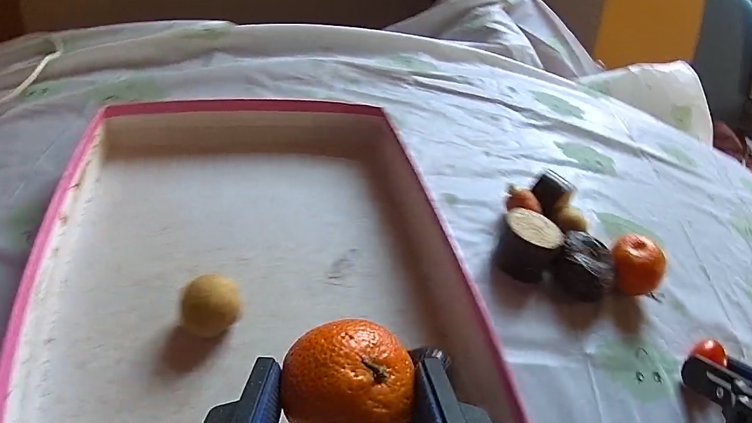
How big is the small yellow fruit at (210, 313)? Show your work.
Physical span ~ 2.5 cm
Endpoints: (210, 274), (210, 337)
Apparent span = 337 - 274 = 63 px
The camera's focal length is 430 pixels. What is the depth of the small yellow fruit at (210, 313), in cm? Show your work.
Distance = focal length * physical span / apparent span = 430 * 2.5 / 63 = 17.1 cm
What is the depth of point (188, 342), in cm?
17.1
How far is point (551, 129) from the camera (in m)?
0.36
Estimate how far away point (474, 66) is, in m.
0.42
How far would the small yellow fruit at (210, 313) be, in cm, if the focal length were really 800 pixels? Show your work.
Distance = focal length * physical span / apparent span = 800 * 2.5 / 63 = 31.7 cm
